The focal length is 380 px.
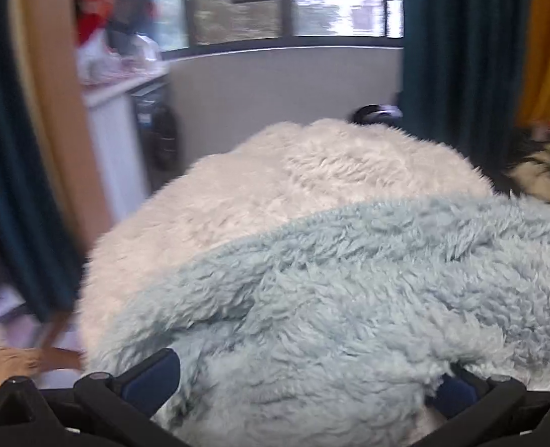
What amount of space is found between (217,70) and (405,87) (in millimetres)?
1865

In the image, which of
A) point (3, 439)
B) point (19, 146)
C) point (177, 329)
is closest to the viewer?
point (3, 439)

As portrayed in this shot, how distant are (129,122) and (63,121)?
723mm

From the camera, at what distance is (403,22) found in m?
1.042

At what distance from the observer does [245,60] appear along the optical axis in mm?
2589

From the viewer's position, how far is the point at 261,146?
0.402m

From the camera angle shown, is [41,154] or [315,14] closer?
[41,154]

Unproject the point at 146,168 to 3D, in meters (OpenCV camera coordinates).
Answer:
(-0.847, -0.372, 2.377)

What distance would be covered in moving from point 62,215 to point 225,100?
157.1 cm

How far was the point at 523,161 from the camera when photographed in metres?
1.005

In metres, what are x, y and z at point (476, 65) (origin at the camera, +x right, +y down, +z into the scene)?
(0.612, -0.514, 0.981)

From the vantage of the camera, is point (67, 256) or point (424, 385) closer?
point (424, 385)

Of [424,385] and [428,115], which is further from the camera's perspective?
[428,115]

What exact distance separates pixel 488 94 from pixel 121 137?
1903 mm

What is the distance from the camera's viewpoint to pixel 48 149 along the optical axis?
56.43 inches

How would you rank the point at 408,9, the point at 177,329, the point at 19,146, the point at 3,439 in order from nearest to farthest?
the point at 3,439
the point at 177,329
the point at 408,9
the point at 19,146

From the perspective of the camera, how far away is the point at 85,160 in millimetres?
1647

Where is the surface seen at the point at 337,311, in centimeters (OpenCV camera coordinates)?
(2.1, 3.0, 12.5)

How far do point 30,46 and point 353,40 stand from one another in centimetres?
207.8

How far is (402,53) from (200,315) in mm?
1206

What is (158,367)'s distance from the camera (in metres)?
0.113

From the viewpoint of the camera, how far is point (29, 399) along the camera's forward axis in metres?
0.069

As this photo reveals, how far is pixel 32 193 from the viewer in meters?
1.448
